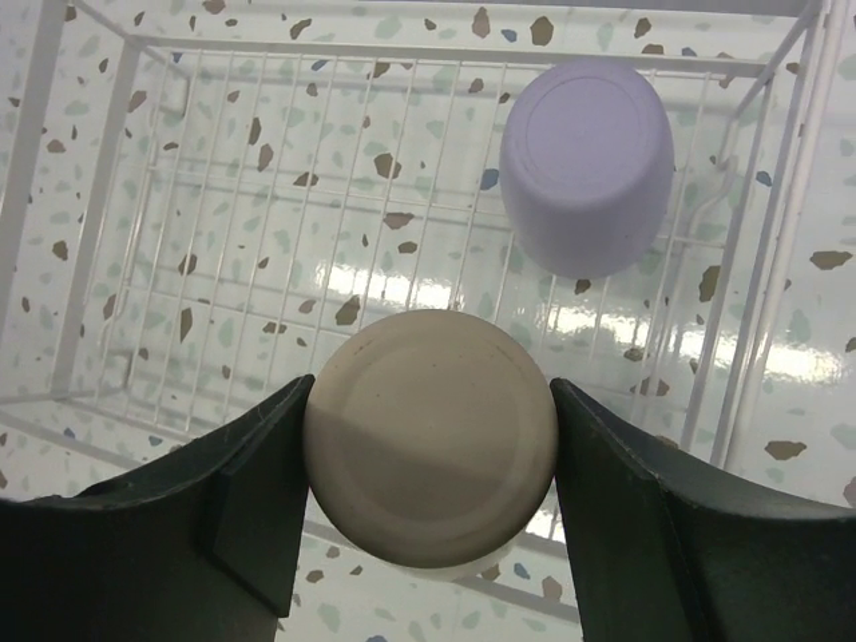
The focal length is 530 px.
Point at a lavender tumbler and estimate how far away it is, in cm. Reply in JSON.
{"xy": [586, 154], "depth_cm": 17.5}
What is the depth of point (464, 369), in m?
0.12
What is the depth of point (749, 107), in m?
0.30
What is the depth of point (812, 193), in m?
0.29
